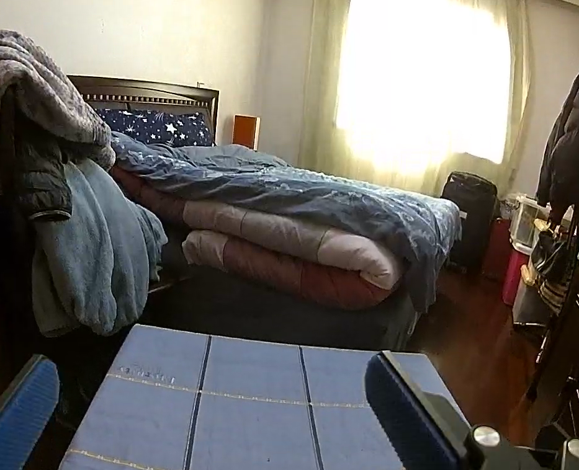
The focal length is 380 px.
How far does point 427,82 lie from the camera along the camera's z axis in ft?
9.729

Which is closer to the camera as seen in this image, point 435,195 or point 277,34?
point 435,195

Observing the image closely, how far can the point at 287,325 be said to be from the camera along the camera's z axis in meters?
0.885

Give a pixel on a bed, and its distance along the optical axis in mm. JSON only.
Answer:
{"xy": [293, 234], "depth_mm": 871}

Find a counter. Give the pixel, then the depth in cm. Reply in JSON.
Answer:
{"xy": [250, 463], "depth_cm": 40.7}

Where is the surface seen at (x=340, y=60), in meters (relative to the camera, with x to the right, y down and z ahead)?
(0.527, -1.600, 3.269)

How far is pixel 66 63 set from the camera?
1.876 metres

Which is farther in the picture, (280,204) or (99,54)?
(99,54)

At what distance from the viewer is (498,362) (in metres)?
1.683

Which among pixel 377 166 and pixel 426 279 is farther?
pixel 377 166

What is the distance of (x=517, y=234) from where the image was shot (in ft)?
7.593

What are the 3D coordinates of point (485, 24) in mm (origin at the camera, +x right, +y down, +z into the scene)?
(1779, -1768, 2605)

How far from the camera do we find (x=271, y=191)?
3.054ft

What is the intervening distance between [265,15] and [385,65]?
137.3 centimetres

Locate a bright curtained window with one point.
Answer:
[417, 72]

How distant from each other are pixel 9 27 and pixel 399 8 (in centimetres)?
305.0

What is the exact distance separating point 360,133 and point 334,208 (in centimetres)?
267.0

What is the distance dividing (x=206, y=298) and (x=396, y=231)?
1.705ft

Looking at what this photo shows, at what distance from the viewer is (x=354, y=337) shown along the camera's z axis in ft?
2.700

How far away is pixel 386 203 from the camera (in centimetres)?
84.9
